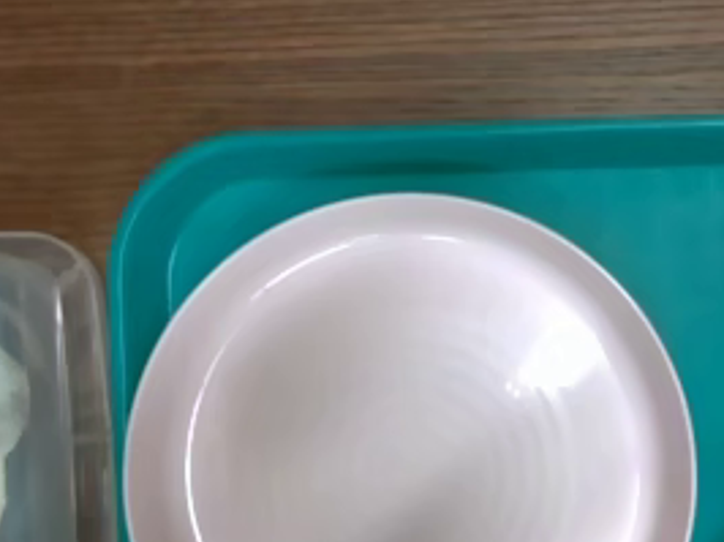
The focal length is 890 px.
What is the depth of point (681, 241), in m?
0.308
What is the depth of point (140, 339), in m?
0.296
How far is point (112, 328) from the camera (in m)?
0.292
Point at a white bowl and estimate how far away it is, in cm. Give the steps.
Location: (412, 442)
Edge pixels: (126, 477), (692, 477)
Span in pixels = 692 - 126 = 566 px
Actual span ≈ 18.6 cm
Depth = focal length * actual span / span in pixels = 890 * 18.6 / 566 = 29.2 cm
